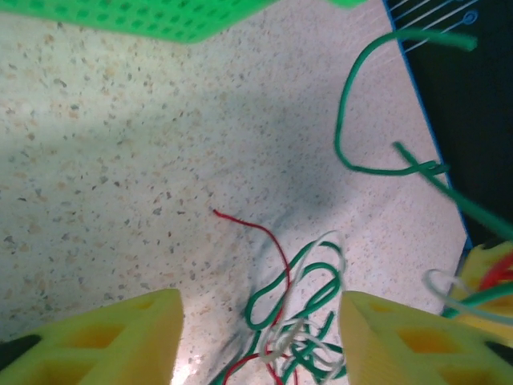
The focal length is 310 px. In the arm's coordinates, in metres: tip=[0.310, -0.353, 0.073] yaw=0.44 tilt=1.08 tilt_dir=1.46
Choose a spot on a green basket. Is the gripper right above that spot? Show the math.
Green basket: pixel (179, 20)
Where the gripper would land: (163, 308)
Offset right in the picture ≈ -0.027 m (measured in the arm's xy plane; from this camera angle, the point appears right of the landing spot)
Offset up in the picture ≈ 0.116 m
Picture right, in the arm's axes = (cos(yaw), sin(yaw)) = (cos(0.44), sin(0.44)) = (0.905, 0.426)
Picture up, in the arm's axes = (-sin(yaw), cos(yaw)) = (-0.426, 0.905)
Move = offset right * picture right + offset up * picture up = -0.027 * (0.905, 0.426) + 0.116 * (-0.426, 0.905) = (-0.074, 0.093) m
Goal = tip + move = (0.310, -0.353) + (-0.074, 0.093) = (0.236, -0.260) m
Distance to move = sqrt((-0.074)^2 + 0.093^2) = 0.119 m
Lined up (within 0.02 m)? 0.119 >= 0.02, so no
